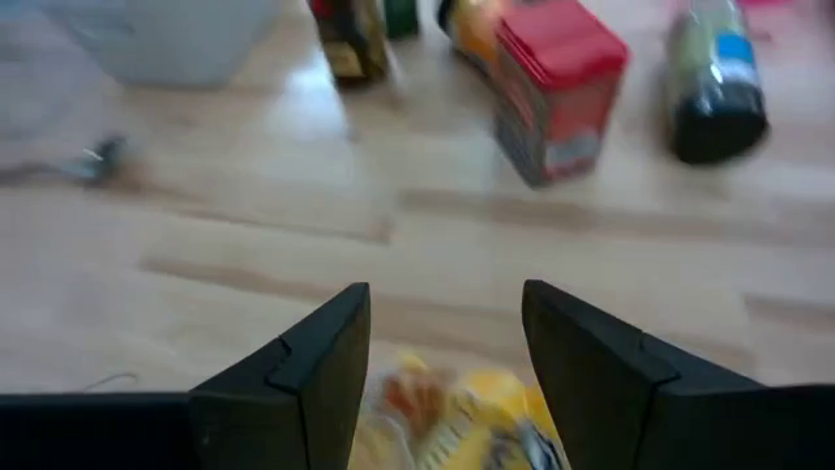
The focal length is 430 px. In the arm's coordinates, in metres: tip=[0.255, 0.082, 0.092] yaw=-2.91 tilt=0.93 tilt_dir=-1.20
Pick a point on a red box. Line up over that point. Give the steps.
Red box: pixel (561, 78)
Where the gripper would land: (479, 390)
Offset right in the picture ≈ 0.051 m
Offset up in the picture ≈ 0.120 m
Picture right, in the arm's axes = (cos(yaw), sin(yaw)) = (cos(-2.91), sin(-2.91)) = (-0.973, -0.230)
Picture up, in the arm's axes = (-sin(yaw), cos(yaw)) = (0.230, -0.973)
Move = offset right × picture right + offset up × picture up = 0.051 × (-0.973, -0.230) + 0.120 × (0.230, -0.973) = (-0.022, -0.128) m
New position = tip + move = (0.255, 0.082) + (-0.022, -0.128) = (0.233, -0.046) m
Distance to move = √((-0.022)² + (-0.128)²) = 0.130 m
Lined up before the move (within 0.02 m)? 0.130 ≥ 0.02, so no
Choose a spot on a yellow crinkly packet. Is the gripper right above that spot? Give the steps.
Yellow crinkly packet: pixel (450, 405)
Where the gripper would land: (479, 390)
Offset right in the picture ≈ -0.009 m
Offset up in the picture ≈ -0.015 m
Picture right, in the arm's axes = (cos(yaw), sin(yaw)) = (cos(-2.91), sin(-2.91)) = (-0.973, -0.230)
Picture up, in the arm's axes = (-sin(yaw), cos(yaw)) = (0.230, -0.973)
Move = offset right × picture right + offset up × picture up = -0.009 × (-0.973, -0.230) + (-0.015) × (0.230, -0.973) = (0.005, 0.017) m
New position = tip + move = (0.255, 0.082) + (0.005, 0.017) = (0.260, 0.099) m
Distance to move = √(0.005² + 0.017²) = 0.018 m
Lined up (within 0.02 m)? 0.018 < 0.02, so yes
